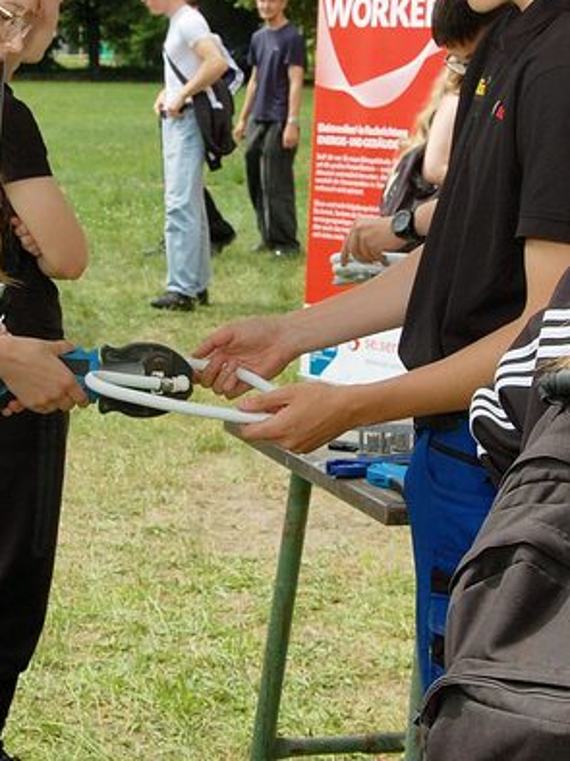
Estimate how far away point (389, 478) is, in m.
2.71
